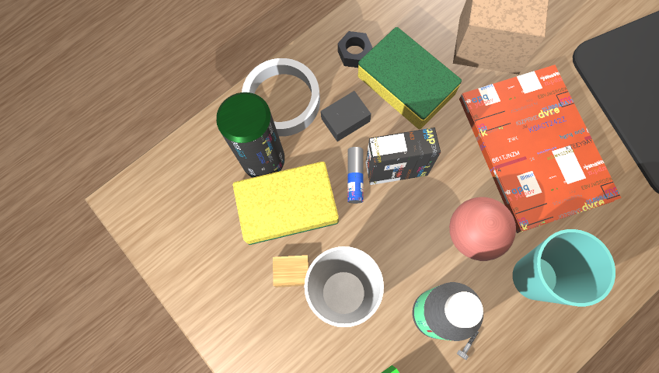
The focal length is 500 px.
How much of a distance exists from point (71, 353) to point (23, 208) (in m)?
0.384

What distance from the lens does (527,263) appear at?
50.5 cm

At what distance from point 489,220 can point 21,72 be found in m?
1.348

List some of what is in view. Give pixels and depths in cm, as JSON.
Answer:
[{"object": "nut", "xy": [353, 41], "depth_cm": 64.1}, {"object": "cup", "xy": [343, 287], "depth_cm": 56.4}, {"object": "bolt", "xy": [467, 346], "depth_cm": 54.0}, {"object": "ball", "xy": [482, 228], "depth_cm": 51.4}]

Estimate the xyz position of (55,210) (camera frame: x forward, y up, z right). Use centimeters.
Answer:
(125.0, -5.9, -68.2)

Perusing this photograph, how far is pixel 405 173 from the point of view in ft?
1.890

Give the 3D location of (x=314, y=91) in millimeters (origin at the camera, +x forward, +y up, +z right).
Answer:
(608, 115, -18)

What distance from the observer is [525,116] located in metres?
0.601

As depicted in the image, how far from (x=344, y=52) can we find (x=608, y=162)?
34.4cm

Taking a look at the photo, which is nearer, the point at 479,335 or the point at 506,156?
the point at 479,335

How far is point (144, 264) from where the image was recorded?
58.1 cm

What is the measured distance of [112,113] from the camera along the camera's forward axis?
131.6cm

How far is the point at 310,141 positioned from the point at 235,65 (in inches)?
31.90

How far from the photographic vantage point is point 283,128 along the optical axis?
23.47 inches

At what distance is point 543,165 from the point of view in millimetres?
584

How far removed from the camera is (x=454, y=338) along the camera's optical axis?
0.456 meters

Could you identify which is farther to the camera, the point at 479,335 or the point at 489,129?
the point at 489,129

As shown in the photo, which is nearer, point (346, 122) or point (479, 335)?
point (479, 335)
